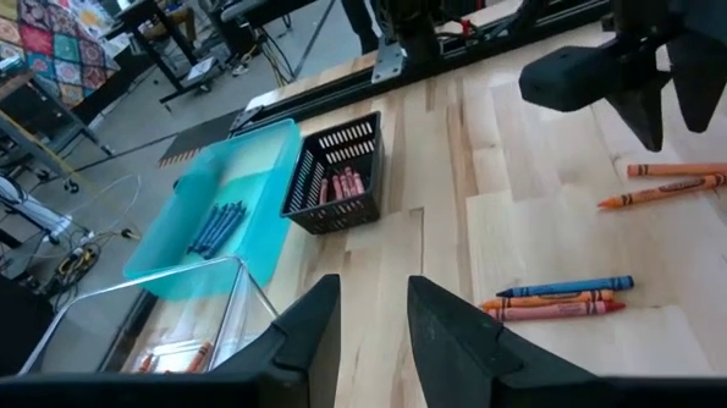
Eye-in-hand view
Operator: If objects are stored in an array ordered by image column, with index 0 at the left, which gets the last index: the red crayon at (x=578, y=309) or the orange crayon at (x=706, y=182)?
Robot: the orange crayon
Operator: To slide the orange crayon at (x=706, y=182) to the nearest side edge of the photo, which way should it move, right or left?
Robot: right
Operator: Was the camera aimed too far left to have the red crayon at (x=578, y=309) centred?
Robot: yes
